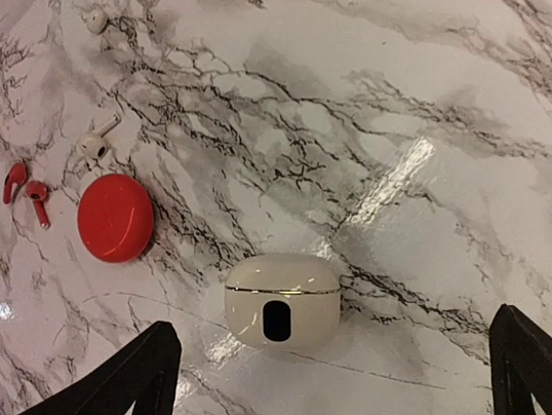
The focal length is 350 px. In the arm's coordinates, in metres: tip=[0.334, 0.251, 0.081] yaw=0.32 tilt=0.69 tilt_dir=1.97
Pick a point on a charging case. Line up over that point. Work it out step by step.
Charging case: at (281, 296)
Spot straight below the gripper: (330, 313)
Offset right in the picture ≈ -0.022 m
Offset up in the picture ≈ 0.008 m
Picture right, in the arm's axes = (cos(yaw), sin(yaw)) = (cos(0.32), sin(0.32)) = (0.949, 0.315)
Picture up, in the arm's axes = (-sin(yaw), cos(yaw)) = (-0.315, 0.949)
Move = offset right × picture right + offset up × picture up = -0.022 × (0.949, 0.315) + 0.008 × (-0.315, 0.949) = (-0.023, 0.001) m
New position = tip + move = (0.334, 0.251) + (-0.023, 0.001) = (0.311, 0.252) m
Distance to move = √((-0.023)² + 0.001²) = 0.023 m
Already lined up (within 0.02 m)? 0.023 ≥ 0.02, so no
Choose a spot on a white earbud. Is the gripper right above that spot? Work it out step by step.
White earbud: at (94, 147)
Spot straight below the gripper: (330, 313)
Offset right in the picture ≈ -0.140 m
Offset up in the picture ≈ 0.084 m
Picture right, in the arm's axes = (cos(yaw), sin(yaw)) = (cos(0.32), sin(0.32)) = (0.949, 0.315)
Picture up, in the arm's axes = (-sin(yaw), cos(yaw)) = (-0.315, 0.949)
Move = offset right × picture right + offset up × picture up = -0.140 × (0.949, 0.315) + 0.084 × (-0.315, 0.949) = (-0.159, 0.036) m
New position = tip + move = (0.334, 0.251) + (-0.159, 0.036) = (0.175, 0.287) m
Distance to move = √((-0.159)² + 0.036²) = 0.163 m
Lined up (within 0.02 m)? 0.163 ≥ 0.02, so no
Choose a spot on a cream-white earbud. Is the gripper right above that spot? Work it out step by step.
Cream-white earbud: at (96, 20)
Spot straight below the gripper: (330, 313)
Offset right in the picture ≈ -0.164 m
Offset up in the picture ≈ 0.181 m
Picture right, in the arm's axes = (cos(yaw), sin(yaw)) = (cos(0.32), sin(0.32)) = (0.949, 0.315)
Picture up, in the arm's axes = (-sin(yaw), cos(yaw)) = (-0.315, 0.949)
Move = offset right × picture right + offset up × picture up = -0.164 × (0.949, 0.315) + 0.181 × (-0.315, 0.949) = (-0.213, 0.120) m
New position = tip + move = (0.334, 0.251) + (-0.213, 0.120) = (0.121, 0.371) m
Distance to move = √((-0.213)² + 0.120²) = 0.244 m
Lined up (within 0.02 m)? 0.244 ≥ 0.02, so no
